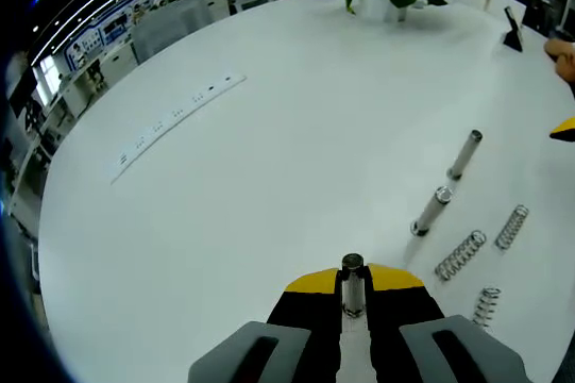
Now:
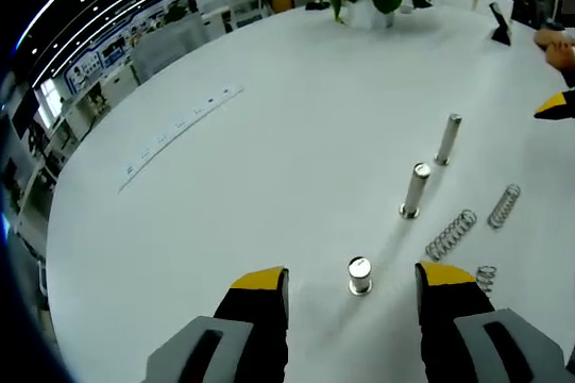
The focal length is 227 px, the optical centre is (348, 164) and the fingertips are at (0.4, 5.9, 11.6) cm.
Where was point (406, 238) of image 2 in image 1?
[416, 257]
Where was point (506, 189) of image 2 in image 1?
[515, 210]
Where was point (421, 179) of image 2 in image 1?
[441, 203]
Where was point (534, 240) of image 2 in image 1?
[537, 264]
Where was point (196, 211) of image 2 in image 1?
[194, 208]
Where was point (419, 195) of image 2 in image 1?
[435, 216]
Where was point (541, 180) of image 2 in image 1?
[548, 200]
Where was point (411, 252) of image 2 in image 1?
[421, 271]
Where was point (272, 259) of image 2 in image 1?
[280, 263]
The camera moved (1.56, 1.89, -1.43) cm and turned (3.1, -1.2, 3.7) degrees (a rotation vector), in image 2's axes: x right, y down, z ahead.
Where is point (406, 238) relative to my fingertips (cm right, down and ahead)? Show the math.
Same point in image 1: (416, 257)
Lens distortion: too large to triangulate
Depth by eye ≈ 17.6 cm
Right of the camera ≈ 4.8 cm
Down from the camera ≈ 6.1 cm
Offset = (right, down, depth) - fingertips = (4.8, 6.1, 17.6) - (0.4, 5.9, 11.6) = (4.4, 0.2, 6.0) cm
Would closing now pinch that exact spot? no
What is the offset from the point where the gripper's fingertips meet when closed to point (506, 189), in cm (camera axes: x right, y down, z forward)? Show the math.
Same point in image 1: (515, 210)
Lens distortion: too large to triangulate
Depth by eye ≈ 18.8 cm
Right of the camera ≈ 16.0 cm
Down from the camera ≈ 2.6 cm
Offset = (right, down, depth) - fingertips = (16.0, 2.6, 18.8) - (0.4, 5.9, 11.6) = (15.6, -3.3, 7.2) cm
Would closing now pinch that exact spot? no
